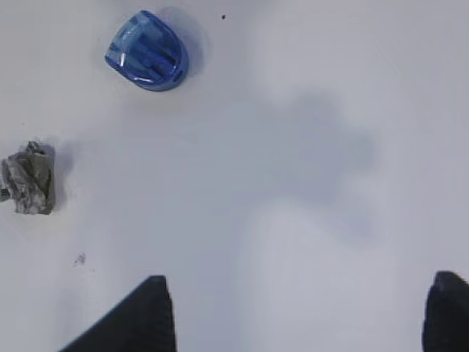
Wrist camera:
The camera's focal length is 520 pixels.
Operator: Ignore everything else; how wide is the blue pencil sharpener (cm)?
Robot: 4.1
